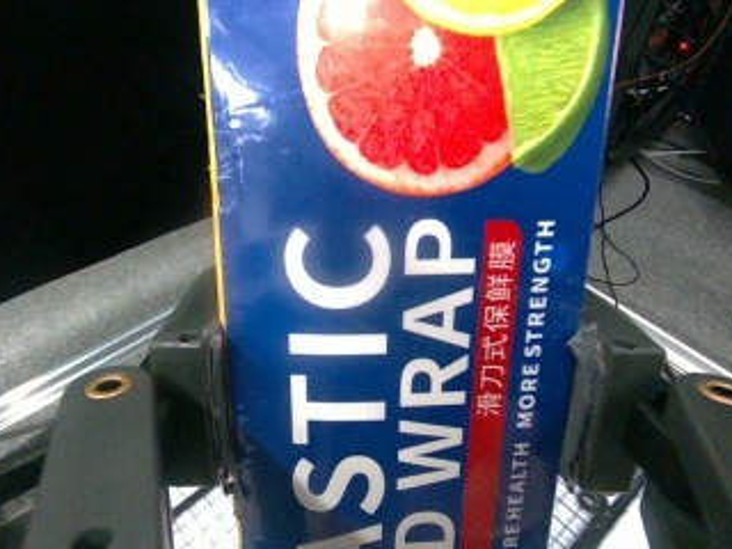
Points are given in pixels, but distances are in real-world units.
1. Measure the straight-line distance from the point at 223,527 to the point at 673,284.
Around 1.36 m
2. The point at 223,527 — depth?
Around 0.35 m
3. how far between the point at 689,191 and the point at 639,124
Around 0.27 m
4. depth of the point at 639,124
Around 1.70 m
